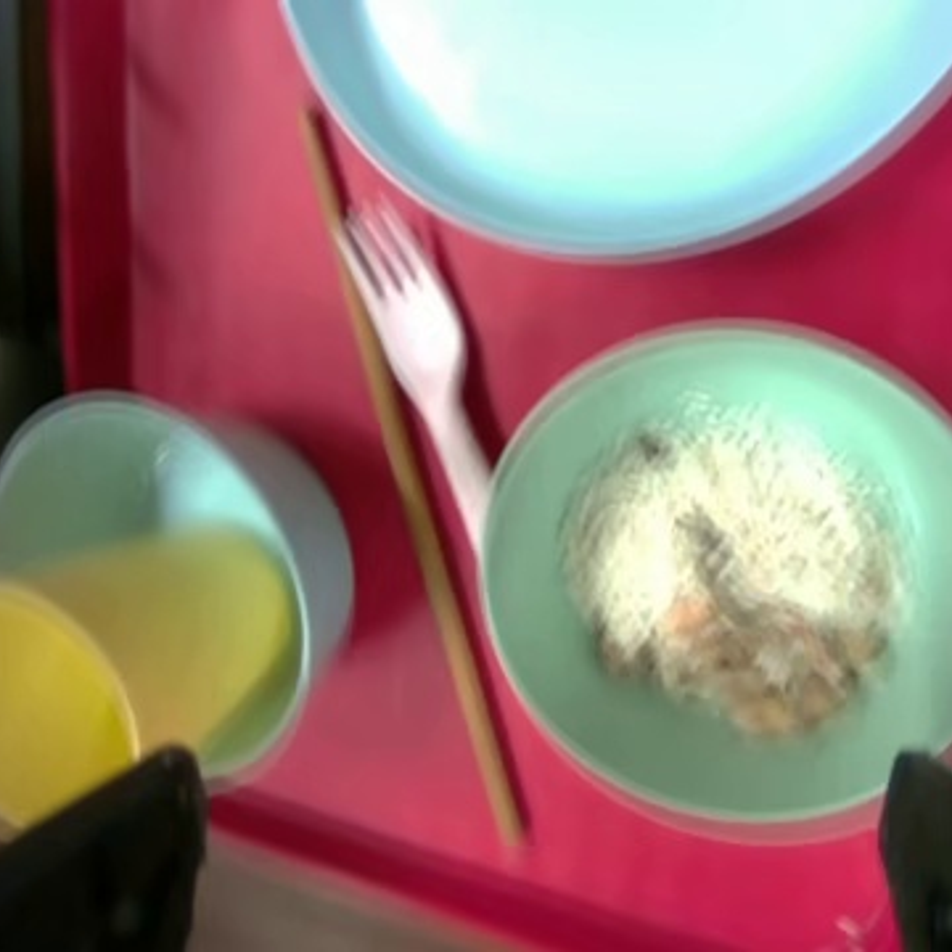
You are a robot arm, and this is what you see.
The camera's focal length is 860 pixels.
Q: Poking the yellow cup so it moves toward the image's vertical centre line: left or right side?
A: left
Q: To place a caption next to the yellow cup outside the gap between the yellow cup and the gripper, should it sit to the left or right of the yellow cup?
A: left
